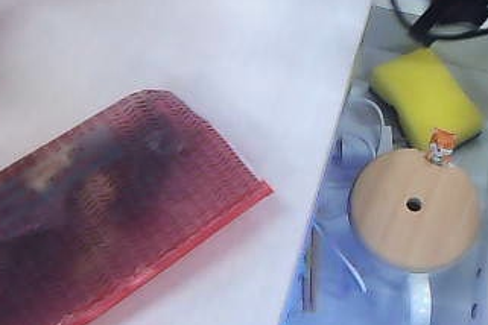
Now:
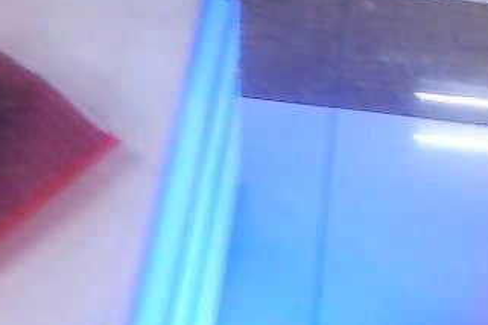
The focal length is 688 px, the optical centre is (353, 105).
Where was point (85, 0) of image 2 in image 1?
[251, 53]
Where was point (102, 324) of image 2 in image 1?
out of view
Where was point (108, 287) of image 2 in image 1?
out of view
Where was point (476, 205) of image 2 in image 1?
out of view
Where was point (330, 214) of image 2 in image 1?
hidden
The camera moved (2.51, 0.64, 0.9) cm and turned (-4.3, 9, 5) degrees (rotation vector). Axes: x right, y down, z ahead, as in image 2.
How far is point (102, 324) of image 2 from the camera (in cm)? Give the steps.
In image 1: out of view, so can't triangulate
Estimated depth ≈ 36.9 cm
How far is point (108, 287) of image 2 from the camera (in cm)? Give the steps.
In image 1: out of view, so can't triangulate
Estimated depth ≈ 37.9 cm
